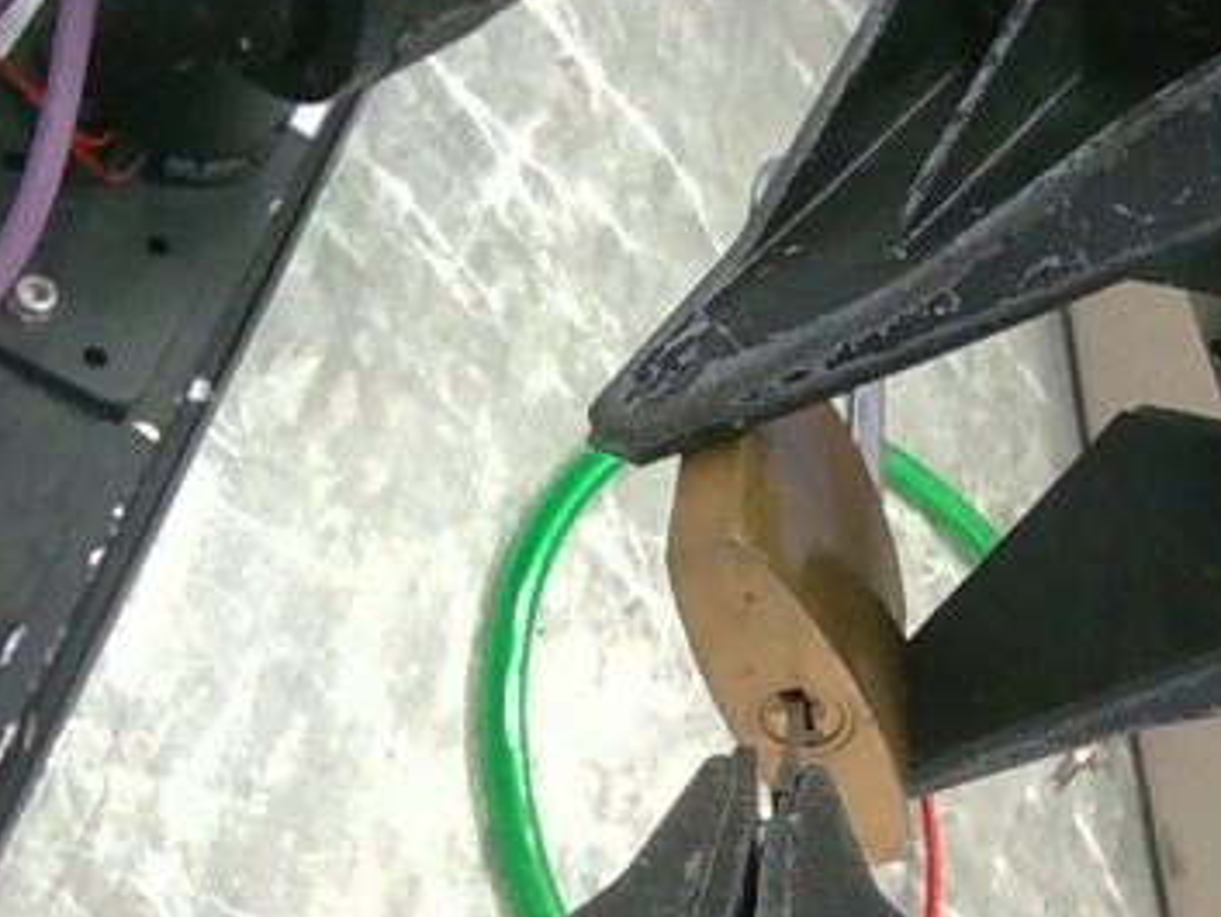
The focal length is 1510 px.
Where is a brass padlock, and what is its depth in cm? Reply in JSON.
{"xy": [779, 551], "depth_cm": 16.7}
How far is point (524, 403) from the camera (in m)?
0.496
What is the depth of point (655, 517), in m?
0.520
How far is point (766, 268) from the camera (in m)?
0.176
